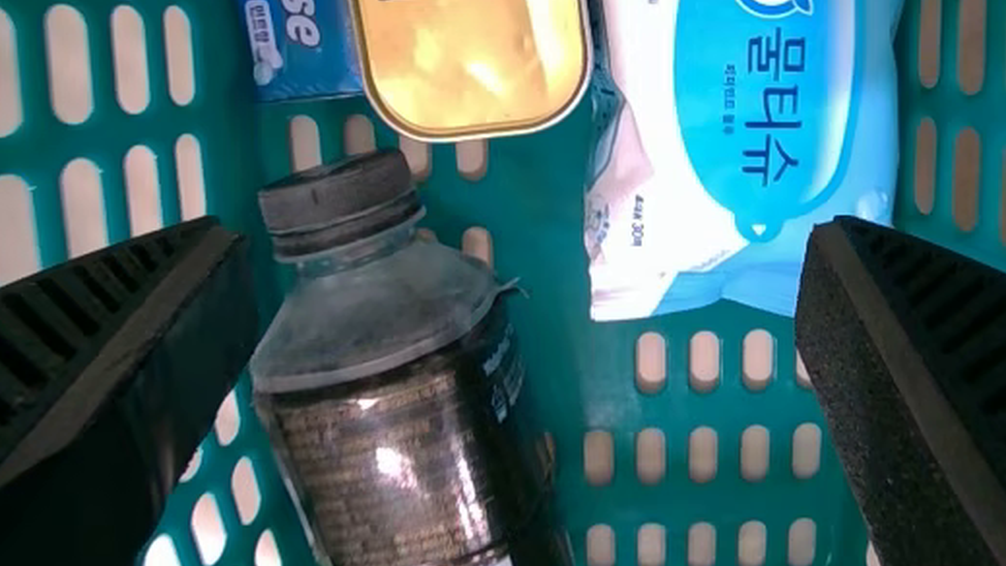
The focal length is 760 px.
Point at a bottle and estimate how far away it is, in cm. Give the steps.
Position in the image: (392, 398)
Endpoints: (277, 456), (523, 385)
Size in the image = √((523 - 277)² + (456 - 385)²) = 256 px
Physical size ≈ 6.5 cm
Distance from the camera = focal length × physical size / size in the image = 760 × 6.5 / 256 = 19.3 cm
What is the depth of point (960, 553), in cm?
6.7
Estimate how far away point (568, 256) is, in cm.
24.8
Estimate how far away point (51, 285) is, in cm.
9.3
